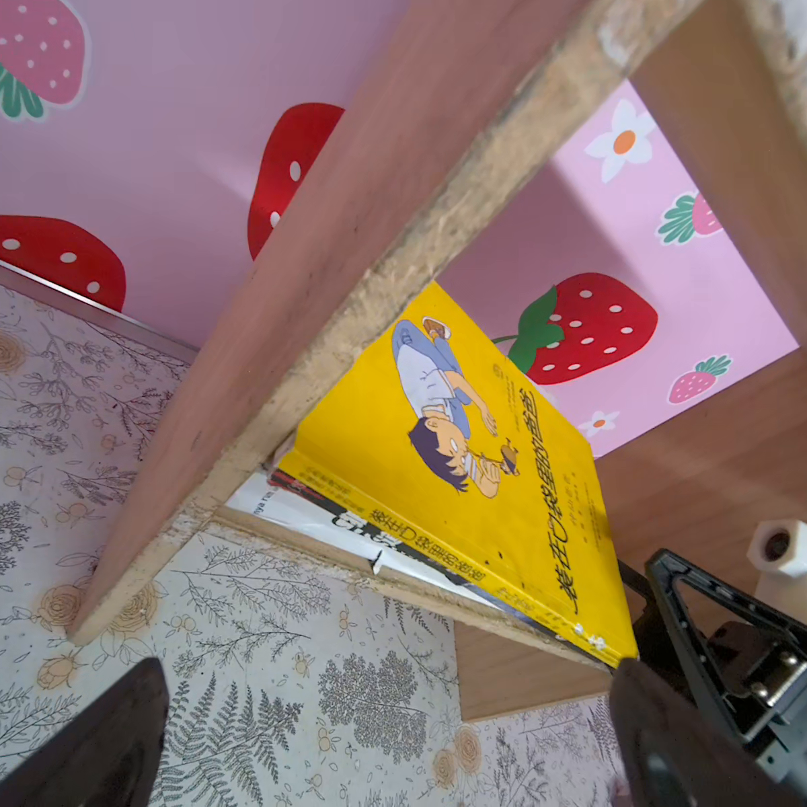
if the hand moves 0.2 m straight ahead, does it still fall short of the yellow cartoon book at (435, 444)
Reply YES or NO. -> NO
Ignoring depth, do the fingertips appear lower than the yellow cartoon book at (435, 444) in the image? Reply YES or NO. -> YES
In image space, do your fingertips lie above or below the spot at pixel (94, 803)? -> above
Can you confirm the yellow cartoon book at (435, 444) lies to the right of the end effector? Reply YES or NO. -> YES
